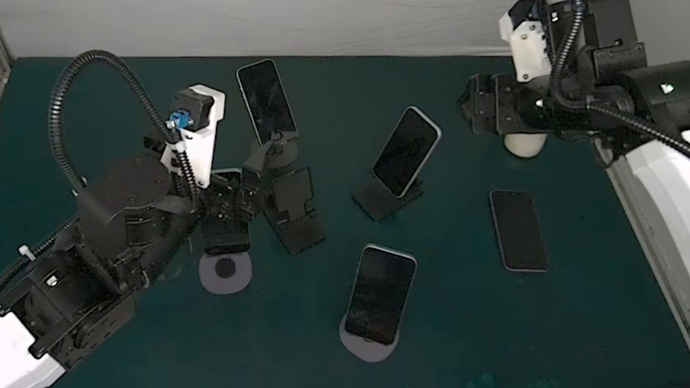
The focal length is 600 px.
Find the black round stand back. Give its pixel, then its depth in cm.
(278, 158), 109.2 cm
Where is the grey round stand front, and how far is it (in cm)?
(374, 351), 85.4 cm
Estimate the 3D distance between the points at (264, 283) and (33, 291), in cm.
49.5
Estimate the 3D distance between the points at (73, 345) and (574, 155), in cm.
95.1
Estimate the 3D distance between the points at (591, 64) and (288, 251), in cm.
56.6
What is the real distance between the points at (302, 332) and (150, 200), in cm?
51.7
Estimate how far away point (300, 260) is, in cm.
95.1
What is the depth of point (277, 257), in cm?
96.0
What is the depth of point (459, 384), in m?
0.831
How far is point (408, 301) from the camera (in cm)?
78.4
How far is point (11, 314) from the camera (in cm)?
46.9
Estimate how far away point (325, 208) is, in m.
0.979
